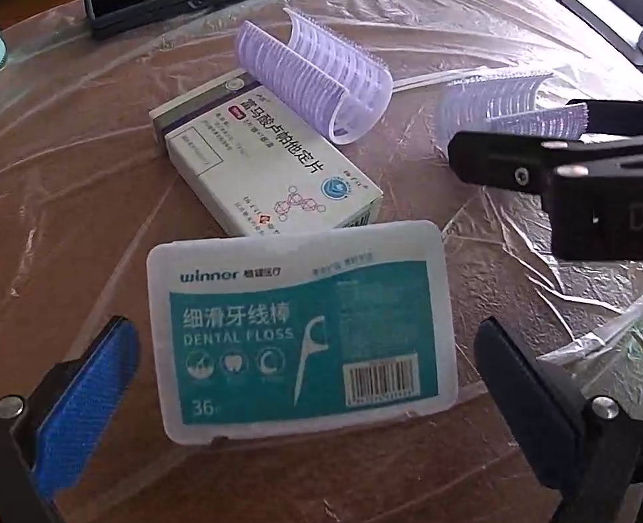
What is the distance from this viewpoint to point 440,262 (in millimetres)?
107

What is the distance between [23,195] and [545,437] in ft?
0.69

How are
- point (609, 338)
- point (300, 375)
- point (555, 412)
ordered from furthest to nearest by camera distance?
point (609, 338) → point (300, 375) → point (555, 412)

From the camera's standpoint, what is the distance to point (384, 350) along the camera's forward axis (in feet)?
0.33

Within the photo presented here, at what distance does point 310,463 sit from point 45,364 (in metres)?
0.10

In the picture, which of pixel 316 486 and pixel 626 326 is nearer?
pixel 316 486

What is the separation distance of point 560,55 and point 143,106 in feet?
0.95

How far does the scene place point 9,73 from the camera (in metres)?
0.19

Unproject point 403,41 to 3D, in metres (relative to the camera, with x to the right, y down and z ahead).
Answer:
(0.052, -0.133, 0.219)

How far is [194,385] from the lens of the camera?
96 millimetres

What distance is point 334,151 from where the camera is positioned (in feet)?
0.49

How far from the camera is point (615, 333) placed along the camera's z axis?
0.454ft

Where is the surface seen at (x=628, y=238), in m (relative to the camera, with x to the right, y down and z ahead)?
(0.066, -0.003, 0.068)

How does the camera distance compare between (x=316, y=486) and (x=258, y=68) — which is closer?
(x=316, y=486)

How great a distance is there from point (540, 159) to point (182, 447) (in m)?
0.14

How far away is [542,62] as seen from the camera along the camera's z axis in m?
0.23

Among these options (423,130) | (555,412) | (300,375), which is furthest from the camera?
(423,130)

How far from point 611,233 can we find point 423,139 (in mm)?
121

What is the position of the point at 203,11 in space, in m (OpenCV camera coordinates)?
(-0.076, -0.161, 0.220)

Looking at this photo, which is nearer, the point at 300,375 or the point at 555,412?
the point at 555,412

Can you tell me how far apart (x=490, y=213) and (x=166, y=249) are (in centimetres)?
12.9

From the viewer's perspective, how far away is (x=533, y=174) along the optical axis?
0.10 m

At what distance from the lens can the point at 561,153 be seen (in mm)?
91
